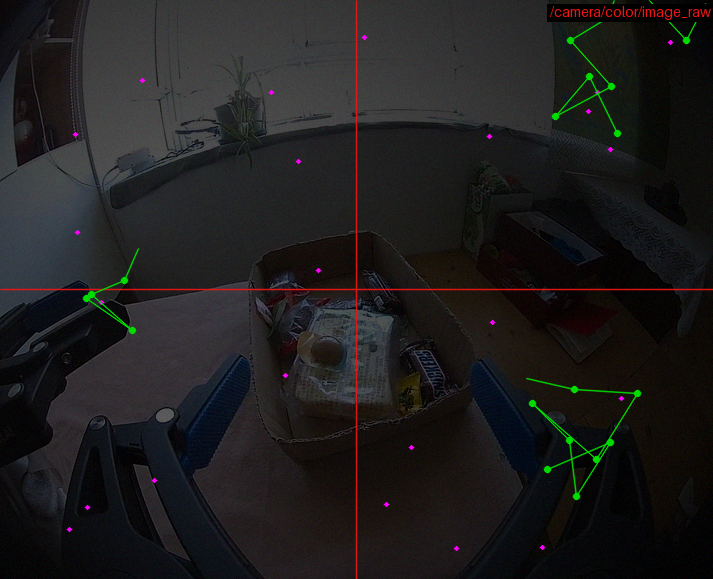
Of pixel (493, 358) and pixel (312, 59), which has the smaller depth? pixel (493, 358)
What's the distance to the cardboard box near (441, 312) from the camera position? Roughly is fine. around 25 centimeters
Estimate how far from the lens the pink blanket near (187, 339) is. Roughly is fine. around 31 centimeters
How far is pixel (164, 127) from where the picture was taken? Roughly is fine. around 100 centimeters
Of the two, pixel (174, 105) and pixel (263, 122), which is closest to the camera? pixel (263, 122)
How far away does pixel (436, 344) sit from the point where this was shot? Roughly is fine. around 26 centimeters
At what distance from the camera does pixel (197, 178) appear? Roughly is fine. around 61 centimeters
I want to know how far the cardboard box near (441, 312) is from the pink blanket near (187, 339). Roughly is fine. around 32 centimeters
